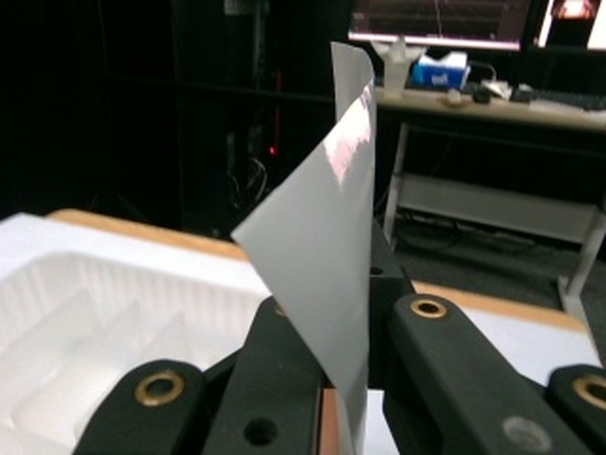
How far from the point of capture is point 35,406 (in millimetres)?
273

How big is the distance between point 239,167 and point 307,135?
0.354 m

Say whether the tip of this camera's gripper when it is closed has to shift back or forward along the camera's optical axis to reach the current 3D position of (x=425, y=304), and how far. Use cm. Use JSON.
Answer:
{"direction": "back", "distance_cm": 3.6}

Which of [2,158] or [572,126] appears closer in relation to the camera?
[572,126]

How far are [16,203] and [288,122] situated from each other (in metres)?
1.209

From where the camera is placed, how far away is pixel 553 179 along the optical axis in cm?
164.0

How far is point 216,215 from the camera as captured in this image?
5.728 feet

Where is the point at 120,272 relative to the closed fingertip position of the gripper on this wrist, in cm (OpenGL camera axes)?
(-17.0, -3.1, -25.0)

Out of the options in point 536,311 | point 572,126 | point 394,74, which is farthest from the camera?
point 394,74

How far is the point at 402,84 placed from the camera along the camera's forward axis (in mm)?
1198

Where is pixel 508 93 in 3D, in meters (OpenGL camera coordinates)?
(0.637, 0.414, -1.273)

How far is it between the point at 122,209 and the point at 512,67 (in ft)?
5.295

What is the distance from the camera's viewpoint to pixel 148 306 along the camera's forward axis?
0.363 m

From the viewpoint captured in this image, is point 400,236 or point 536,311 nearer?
point 536,311

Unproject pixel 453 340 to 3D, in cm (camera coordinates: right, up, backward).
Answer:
(2.4, -1.8, -6.5)

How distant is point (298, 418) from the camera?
5.2 centimetres

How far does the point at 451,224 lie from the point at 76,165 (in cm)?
168.7

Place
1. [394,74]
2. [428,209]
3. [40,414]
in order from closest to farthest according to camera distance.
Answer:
[40,414]
[394,74]
[428,209]

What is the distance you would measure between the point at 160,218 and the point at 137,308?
1.422 m

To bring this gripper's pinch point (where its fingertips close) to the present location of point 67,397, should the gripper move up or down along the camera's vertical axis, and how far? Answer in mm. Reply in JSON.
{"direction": "down", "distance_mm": 117}

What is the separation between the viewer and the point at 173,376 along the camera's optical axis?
2.38 inches

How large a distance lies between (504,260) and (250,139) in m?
1.292

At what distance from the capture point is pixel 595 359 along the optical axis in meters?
0.408

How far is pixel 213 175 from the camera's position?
5.456 ft

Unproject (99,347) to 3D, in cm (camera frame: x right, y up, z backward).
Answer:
(-16.0, -9.5, -32.0)

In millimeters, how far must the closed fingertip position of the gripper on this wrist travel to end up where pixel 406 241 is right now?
1898
